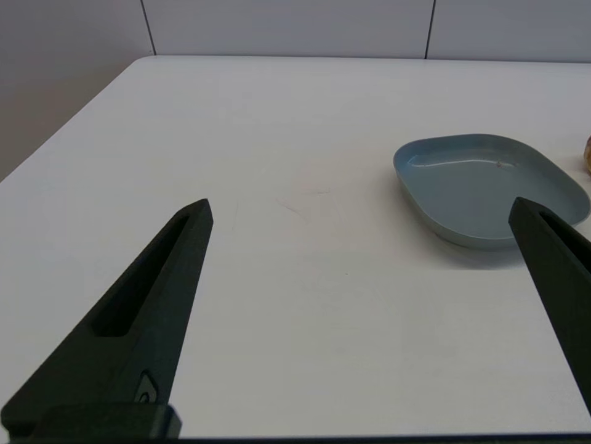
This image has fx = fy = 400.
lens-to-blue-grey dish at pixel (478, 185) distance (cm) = 32.2
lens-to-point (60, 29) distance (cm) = 60.8
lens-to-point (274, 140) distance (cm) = 40.7
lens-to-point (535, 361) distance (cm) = 20.3
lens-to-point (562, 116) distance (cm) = 42.5
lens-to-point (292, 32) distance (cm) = 57.8
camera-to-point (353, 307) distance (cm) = 24.1
